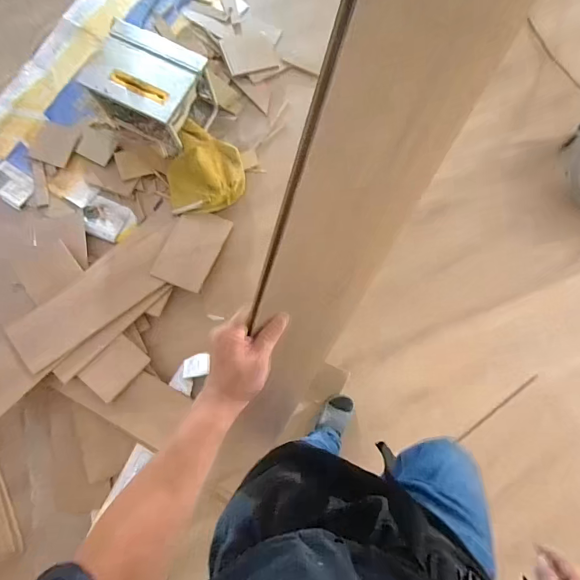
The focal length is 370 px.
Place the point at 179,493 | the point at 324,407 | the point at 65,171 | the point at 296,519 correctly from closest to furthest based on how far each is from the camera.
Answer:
1. the point at 179,493
2. the point at 296,519
3. the point at 324,407
4. the point at 65,171

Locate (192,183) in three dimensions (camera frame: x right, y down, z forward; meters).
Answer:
(-0.408, -0.446, 1.548)

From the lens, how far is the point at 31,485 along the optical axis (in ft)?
4.83

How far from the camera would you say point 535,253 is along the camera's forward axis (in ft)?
4.75

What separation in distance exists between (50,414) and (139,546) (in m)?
1.39

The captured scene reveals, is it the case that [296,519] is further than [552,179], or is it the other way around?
[552,179]

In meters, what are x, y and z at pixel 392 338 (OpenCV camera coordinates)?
(0.408, 0.193, 1.480)

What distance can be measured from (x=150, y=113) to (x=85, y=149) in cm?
49.5

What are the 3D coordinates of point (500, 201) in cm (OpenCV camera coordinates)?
(81.1, -34.0, 142.9)

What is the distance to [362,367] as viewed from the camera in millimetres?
1461

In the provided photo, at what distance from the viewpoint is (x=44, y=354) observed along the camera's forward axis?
131.4cm

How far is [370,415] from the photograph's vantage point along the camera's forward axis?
142.4 cm

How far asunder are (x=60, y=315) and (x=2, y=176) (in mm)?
764

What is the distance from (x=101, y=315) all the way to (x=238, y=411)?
1196 millimetres

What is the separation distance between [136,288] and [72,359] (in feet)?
1.12

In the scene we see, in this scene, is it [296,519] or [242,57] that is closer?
[296,519]

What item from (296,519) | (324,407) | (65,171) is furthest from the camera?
(65,171)

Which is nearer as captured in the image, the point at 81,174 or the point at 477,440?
the point at 477,440

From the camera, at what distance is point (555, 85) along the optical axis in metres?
1.67

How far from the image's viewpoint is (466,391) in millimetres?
1433

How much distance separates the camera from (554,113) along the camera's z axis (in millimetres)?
1498

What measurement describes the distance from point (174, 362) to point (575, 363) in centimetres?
155.7

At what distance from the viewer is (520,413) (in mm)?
1439
